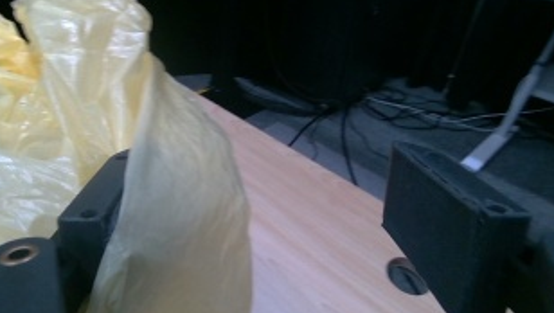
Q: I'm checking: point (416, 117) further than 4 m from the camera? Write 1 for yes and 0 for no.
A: 0
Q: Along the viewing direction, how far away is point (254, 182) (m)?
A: approx. 0.55 m
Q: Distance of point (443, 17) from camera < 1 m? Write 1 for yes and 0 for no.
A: 0
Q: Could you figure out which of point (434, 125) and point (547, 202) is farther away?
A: point (434, 125)
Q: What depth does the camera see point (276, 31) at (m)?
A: approx. 1.69 m
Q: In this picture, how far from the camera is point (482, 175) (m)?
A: approx. 1.70 m
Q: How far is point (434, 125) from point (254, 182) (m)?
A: approx. 1.64 m
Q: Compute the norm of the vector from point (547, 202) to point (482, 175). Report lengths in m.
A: approx. 0.23 m
